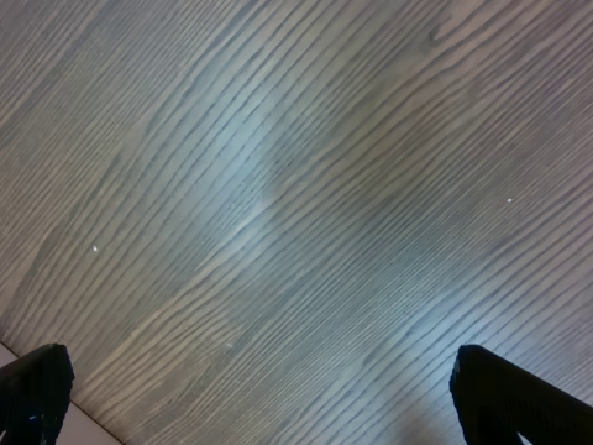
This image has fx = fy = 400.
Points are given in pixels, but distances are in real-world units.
The spot at pixel (195,331) and the spot at pixel (197,27) sit about 27 cm from each other.
Measured from the camera, the spot at pixel (232,409) sits behind the spot at pixel (397,131) by 5 cm.
The estimated depth of the spot at pixel (336,153) from the camera is 34 cm.
The spot at pixel (197,27) lies at roughly 31 cm from the camera.
The distance between the lens and the spot at pixel (195,331) is 37 cm.
The spot at pixel (352,174) appears at a camera distance of 34 cm.
Going straight from the spot at pixel (337,152) to the spot at pixel (232,409) covers 26 cm.
The spot at pixel (337,152) appears at a camera distance of 34 cm.
